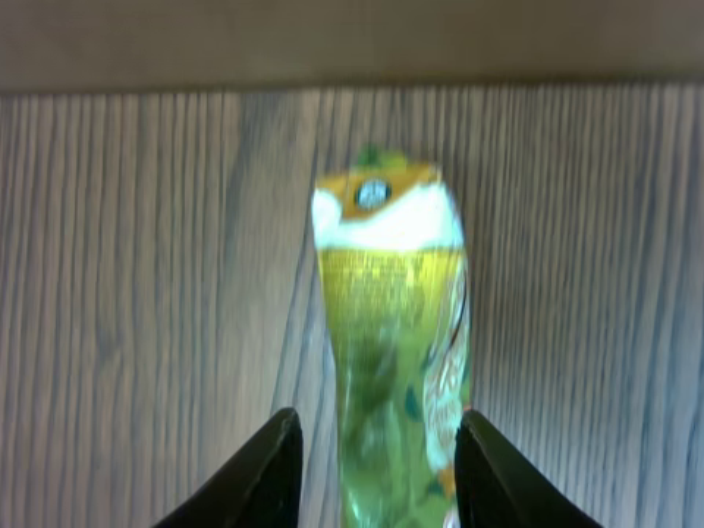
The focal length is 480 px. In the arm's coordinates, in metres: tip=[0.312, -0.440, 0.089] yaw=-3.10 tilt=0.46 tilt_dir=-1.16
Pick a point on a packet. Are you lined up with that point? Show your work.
Packet: pixel (386, 219)
Where the gripper would land: (398, 391)
Offset right in the image ≈ -0.003 m
Offset up in the image ≈ 0.046 m
Image right, in the arm's axes = (cos(yaw), sin(yaw)) = (cos(-3.10), sin(-3.10)) = (-0.999, -0.042)
Image up, in the arm's axes = (-sin(yaw), cos(yaw)) = (0.042, -0.999)
Move = offset right × image right + offset up × image up = -0.003 × (-0.999, -0.042) + 0.046 × (0.042, -0.999) = (0.005, -0.046) m
New position = tip + move = (0.312, -0.440) + (0.005, -0.046) = (0.317, -0.486) m
Length of the move = √(0.005² + (-0.046)²) = 0.046 m
Lined up (within 0.02 m)? 0.046 ≥ 0.02, so no
